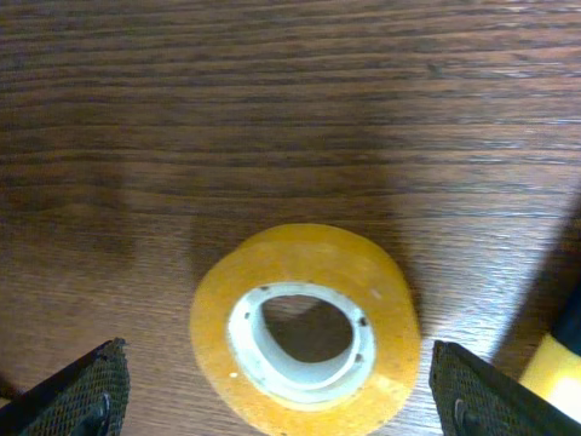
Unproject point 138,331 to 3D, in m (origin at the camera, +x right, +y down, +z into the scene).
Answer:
(-0.049, 0.037, 0.126)

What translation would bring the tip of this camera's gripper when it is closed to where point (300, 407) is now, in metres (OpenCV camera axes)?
(0.005, 0.014, 0.005)

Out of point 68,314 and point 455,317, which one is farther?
point 68,314

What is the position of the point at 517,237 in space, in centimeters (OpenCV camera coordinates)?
(5.6, 0.5, 9.7)

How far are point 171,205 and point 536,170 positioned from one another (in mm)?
96

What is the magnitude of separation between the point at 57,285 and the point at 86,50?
75 millimetres

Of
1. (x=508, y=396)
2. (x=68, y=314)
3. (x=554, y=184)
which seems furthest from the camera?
(x=68, y=314)

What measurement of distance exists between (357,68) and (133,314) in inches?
3.90

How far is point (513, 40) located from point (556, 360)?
7.4 cm

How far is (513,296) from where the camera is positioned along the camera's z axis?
100 millimetres

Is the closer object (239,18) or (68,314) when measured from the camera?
(239,18)

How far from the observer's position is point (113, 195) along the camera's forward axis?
0.383 ft

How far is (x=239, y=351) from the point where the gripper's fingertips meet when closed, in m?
0.01

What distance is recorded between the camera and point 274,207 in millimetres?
108

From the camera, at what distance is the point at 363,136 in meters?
0.10

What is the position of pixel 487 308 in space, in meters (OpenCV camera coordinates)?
(0.051, 0.023, 0.102)

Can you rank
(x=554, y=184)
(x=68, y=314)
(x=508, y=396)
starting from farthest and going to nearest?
(x=68, y=314) → (x=554, y=184) → (x=508, y=396)

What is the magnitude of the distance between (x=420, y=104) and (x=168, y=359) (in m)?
0.11

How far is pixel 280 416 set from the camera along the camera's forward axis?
101 millimetres

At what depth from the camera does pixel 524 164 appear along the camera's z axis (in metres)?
0.09

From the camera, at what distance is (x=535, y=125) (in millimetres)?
92

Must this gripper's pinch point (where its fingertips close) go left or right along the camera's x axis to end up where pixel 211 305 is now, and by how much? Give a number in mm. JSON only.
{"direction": "left", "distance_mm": 18}

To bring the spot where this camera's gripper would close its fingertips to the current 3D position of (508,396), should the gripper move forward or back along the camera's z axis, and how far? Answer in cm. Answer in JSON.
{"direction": "back", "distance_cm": 2.8}

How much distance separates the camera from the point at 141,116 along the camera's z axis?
0.360 feet

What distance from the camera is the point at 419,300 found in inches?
4.15

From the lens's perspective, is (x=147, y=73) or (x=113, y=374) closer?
(x=113, y=374)
